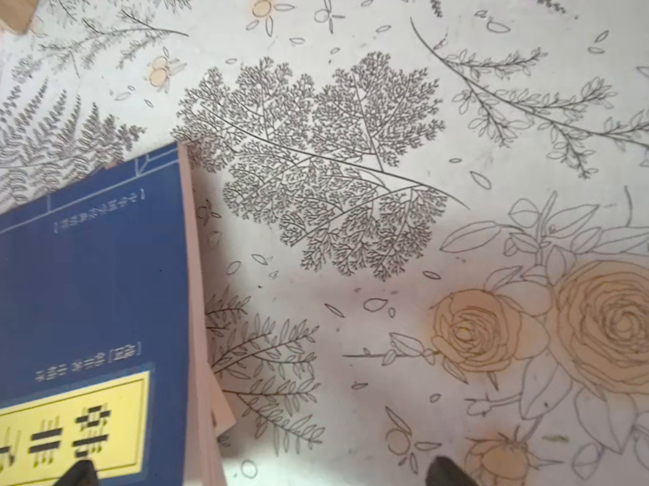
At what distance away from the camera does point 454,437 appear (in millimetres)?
143

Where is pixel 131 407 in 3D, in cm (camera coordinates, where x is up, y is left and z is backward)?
(-5.2, 6.6, -13.1)

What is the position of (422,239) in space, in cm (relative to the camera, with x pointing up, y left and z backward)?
(0.1, -3.4, -16.0)

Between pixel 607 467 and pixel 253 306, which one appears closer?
pixel 607 467

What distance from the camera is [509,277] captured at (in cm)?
15.2

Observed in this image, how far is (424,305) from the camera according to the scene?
0.507ft

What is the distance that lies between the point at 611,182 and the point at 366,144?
0.269ft

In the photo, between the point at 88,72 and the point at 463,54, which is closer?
the point at 463,54

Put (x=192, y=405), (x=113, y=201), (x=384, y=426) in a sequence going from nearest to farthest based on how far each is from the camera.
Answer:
(x=192, y=405) → (x=384, y=426) → (x=113, y=201)

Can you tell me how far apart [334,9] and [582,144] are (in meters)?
0.113

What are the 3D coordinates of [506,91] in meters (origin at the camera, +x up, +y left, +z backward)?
(0.053, -0.066, -0.168)

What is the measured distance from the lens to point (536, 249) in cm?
15.3

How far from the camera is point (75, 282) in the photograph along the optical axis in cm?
16.0

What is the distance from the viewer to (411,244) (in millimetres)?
161

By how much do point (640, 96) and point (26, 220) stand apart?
250 mm

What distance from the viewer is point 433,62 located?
177 millimetres

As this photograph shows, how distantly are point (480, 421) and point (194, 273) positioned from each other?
10.8 centimetres

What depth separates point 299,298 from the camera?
0.164 m

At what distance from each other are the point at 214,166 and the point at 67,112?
0.101 meters

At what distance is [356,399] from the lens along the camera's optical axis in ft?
0.496

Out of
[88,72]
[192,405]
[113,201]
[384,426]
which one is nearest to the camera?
[192,405]

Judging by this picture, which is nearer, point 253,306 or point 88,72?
point 253,306

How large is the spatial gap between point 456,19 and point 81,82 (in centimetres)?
19.1
